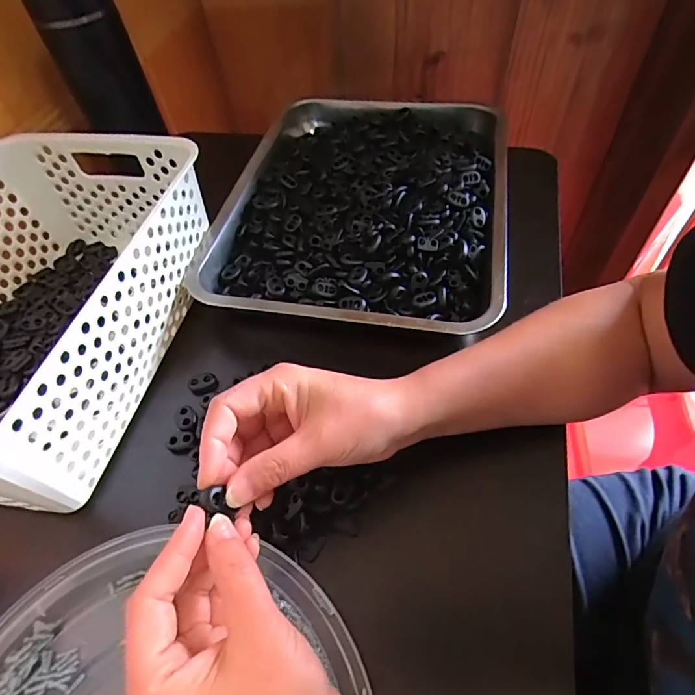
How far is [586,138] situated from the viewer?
1.109 metres

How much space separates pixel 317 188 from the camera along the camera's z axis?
49.6 centimetres

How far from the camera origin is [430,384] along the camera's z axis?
27.7 centimetres

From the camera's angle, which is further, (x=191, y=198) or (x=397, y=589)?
(x=397, y=589)

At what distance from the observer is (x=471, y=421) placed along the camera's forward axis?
29.0cm

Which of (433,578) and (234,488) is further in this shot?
(433,578)

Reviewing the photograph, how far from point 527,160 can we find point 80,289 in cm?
54.1

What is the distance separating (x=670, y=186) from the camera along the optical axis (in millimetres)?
782

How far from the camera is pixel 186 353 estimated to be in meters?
0.415

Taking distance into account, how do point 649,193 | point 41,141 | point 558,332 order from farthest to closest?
1. point 649,193
2. point 41,141
3. point 558,332

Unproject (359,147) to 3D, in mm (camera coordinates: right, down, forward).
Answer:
(14, -226, 515)

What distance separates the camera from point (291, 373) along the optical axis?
257 mm

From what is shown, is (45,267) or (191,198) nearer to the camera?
(191,198)

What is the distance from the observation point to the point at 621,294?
33.6cm

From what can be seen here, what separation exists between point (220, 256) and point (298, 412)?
0.244 m

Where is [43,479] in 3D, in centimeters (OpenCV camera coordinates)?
(-18.6, 8.0, 27.9)

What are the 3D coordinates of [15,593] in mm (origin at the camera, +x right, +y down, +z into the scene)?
(-247, 183, 340)

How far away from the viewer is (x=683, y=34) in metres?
0.796

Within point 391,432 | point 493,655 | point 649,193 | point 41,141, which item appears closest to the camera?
point 391,432

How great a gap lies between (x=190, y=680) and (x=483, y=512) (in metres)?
0.467

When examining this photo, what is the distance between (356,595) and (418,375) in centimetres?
39.7

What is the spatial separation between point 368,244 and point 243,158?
40.4 centimetres

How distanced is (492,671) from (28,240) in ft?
2.295
